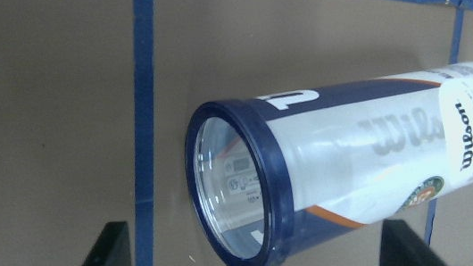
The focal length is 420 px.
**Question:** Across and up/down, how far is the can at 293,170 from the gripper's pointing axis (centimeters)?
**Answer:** 1.5 right and 2.2 up

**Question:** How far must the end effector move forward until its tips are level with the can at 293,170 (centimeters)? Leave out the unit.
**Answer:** 0.6

